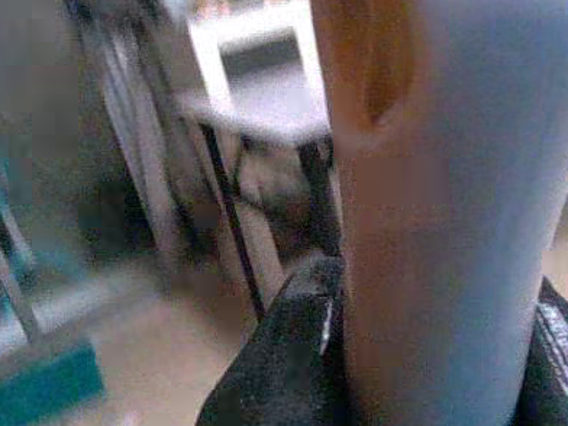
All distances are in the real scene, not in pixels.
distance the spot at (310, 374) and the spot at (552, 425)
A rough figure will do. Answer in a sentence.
Measured in 3D, the distance from the spot at (310, 374) to the spot at (552, 425) is 25 mm.
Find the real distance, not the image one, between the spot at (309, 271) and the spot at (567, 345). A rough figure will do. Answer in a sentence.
Measured point to point, the spot at (309, 271) and the spot at (567, 345) are 32 mm apart.
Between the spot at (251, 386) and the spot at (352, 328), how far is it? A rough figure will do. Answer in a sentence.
The estimated distance from the spot at (251, 386) to the spot at (352, 328) is 12 mm.
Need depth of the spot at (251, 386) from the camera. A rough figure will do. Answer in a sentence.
The estimated depth of the spot at (251, 386) from the camera is 62 mm.
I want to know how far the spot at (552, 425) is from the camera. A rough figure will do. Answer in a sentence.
Relative to the camera, the spot at (552, 425) sits at a depth of 55 mm.
